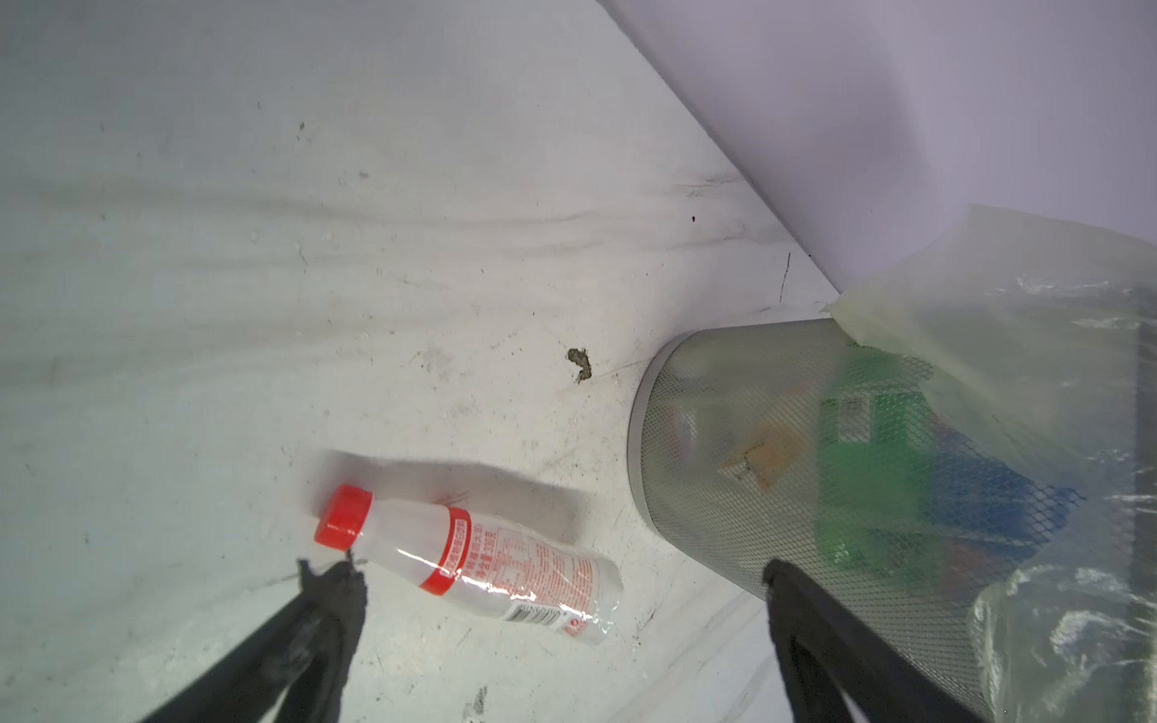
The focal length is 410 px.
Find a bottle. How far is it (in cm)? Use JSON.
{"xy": [476, 561], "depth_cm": 23.4}
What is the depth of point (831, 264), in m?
0.624
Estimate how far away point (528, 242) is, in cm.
30.4
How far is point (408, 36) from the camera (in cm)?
24.7
